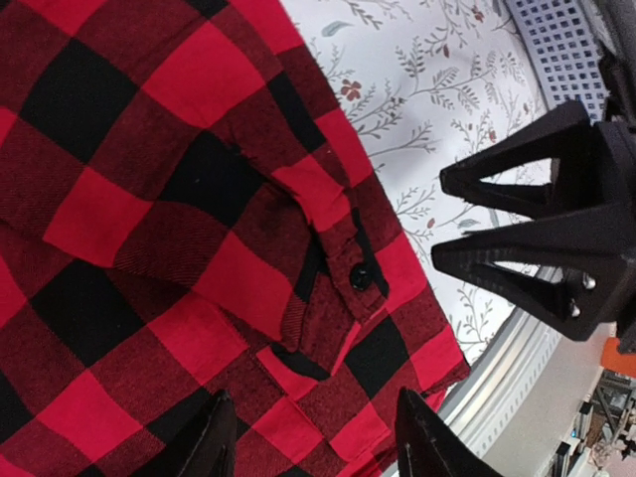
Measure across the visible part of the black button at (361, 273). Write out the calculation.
Real size: about 1.3 cm
Edges: (361, 263), (361, 290)
Size in the image = 290 - 263 = 27 px
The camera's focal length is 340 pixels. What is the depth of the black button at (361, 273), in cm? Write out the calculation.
Distance from the camera = focal length * real size / size in the image = 340 * 1.3 / 27 = 16.4 cm
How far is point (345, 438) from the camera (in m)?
0.182
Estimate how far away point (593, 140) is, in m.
0.107
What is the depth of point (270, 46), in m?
0.143
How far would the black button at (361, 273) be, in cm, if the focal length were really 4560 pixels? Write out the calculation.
Distance from the camera = focal length * real size / size in the image = 4560 * 1.3 / 27 = 219.6 cm
